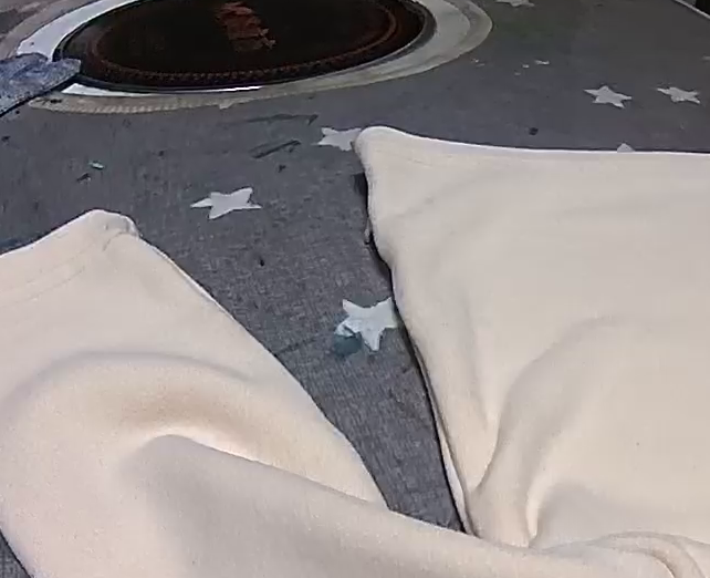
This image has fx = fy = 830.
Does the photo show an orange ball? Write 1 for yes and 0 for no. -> 0
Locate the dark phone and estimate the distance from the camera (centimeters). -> I don't see any dark phone in this image.
